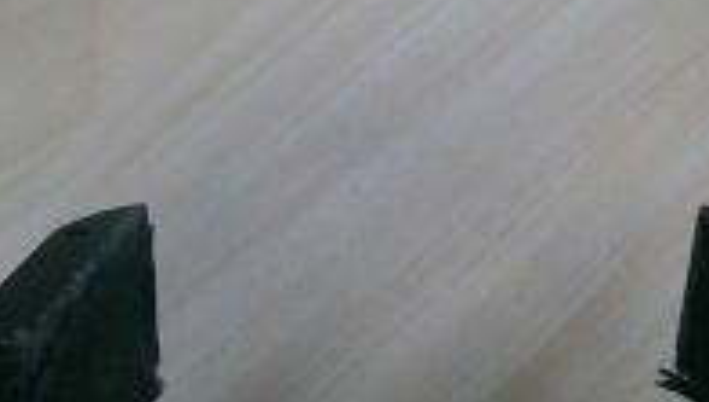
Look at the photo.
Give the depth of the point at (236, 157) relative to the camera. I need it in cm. 14.3 centimetres.
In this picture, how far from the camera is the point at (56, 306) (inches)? 2.9 inches.
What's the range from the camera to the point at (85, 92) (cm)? 14.9 centimetres.
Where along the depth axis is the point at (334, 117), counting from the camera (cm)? 14.7 centimetres.
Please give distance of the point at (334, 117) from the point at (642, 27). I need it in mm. 64 millimetres.
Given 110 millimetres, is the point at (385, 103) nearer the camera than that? No.
